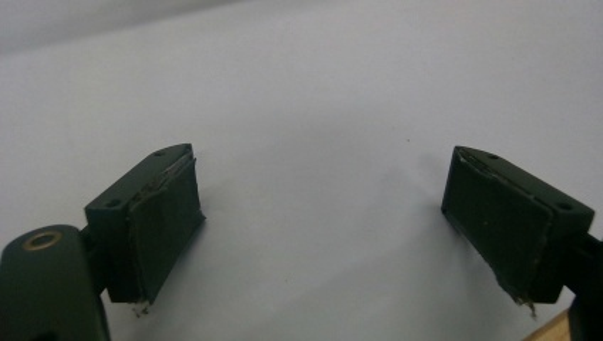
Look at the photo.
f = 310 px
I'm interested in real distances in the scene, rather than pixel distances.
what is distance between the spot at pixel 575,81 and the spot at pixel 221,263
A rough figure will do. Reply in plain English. Looks like 0.18 m.
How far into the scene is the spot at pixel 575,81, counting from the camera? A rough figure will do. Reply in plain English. Looks like 0.14 m.
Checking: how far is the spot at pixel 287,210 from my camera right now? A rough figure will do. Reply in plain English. It's 0.10 m away.
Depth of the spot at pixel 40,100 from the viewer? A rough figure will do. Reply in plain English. I'd estimate 0.13 m.
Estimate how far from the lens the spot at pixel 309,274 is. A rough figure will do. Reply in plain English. Close to 0.09 m.
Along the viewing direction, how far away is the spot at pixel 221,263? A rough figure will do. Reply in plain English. 0.09 m or so.
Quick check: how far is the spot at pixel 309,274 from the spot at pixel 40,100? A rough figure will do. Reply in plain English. My estimate is 0.13 m.
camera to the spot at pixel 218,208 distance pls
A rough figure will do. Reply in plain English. It's roughly 0.10 m from the lens.
